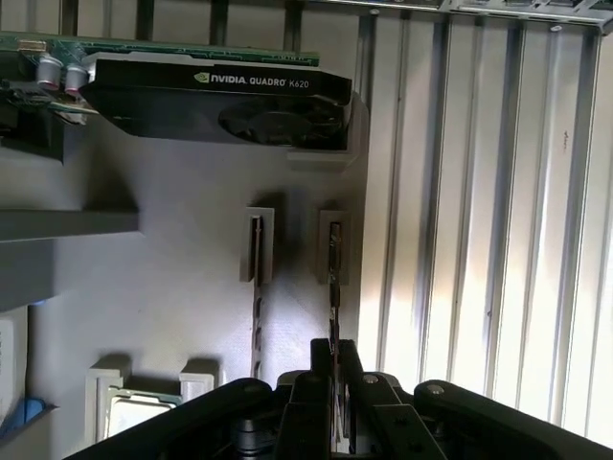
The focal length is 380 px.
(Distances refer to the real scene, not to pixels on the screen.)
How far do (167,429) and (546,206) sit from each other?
0.205 metres

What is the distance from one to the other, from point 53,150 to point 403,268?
0.616 feet

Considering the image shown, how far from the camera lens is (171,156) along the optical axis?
0.192 m

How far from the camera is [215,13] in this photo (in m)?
0.193

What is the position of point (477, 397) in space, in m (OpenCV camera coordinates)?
(0.047, 0.045, 0.103)

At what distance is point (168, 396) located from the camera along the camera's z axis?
191 millimetres

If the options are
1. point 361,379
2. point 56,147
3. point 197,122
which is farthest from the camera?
point 56,147

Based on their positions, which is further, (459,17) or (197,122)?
(459,17)

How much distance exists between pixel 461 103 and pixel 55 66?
7.07 inches

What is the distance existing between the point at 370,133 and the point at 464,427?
5.66 inches

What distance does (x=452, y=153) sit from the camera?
0.648ft

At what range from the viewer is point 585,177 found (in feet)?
0.654

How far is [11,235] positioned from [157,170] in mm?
88

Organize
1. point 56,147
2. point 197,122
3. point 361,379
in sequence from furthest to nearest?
point 56,147
point 197,122
point 361,379

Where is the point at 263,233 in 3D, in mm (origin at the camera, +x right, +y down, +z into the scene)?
(-20, 0, 175)

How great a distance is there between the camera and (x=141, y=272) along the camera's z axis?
0.195m

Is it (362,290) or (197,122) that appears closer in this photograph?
(197,122)

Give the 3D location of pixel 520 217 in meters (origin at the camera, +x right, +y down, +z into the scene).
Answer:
(0.114, -0.009, 0.200)

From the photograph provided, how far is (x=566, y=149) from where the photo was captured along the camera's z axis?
198 mm

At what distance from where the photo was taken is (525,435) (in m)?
0.084

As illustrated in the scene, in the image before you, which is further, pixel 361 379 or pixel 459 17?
pixel 459 17

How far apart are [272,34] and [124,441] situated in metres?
0.187

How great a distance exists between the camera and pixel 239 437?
0.102 meters
